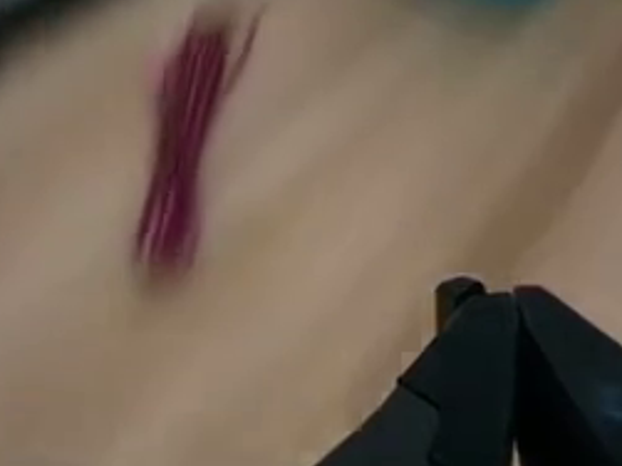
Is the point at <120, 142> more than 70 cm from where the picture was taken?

No.

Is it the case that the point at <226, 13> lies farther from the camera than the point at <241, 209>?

Yes.

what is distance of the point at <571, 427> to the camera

I'd say 7.3 cm.

